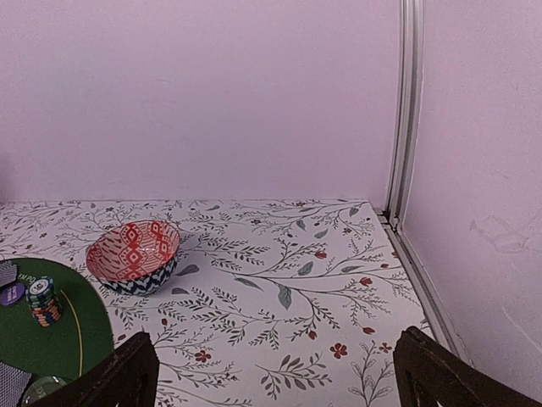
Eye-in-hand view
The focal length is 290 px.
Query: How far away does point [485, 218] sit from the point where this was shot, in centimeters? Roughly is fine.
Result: approx. 25 cm
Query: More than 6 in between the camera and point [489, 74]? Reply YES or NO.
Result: YES
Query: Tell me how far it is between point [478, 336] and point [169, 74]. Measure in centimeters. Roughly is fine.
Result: approx. 57 cm
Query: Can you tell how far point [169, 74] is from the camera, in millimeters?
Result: approx. 430 mm
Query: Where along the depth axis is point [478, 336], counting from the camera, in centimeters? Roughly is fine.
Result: approx. 24 cm
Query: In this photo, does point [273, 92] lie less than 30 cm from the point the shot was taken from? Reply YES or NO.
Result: NO
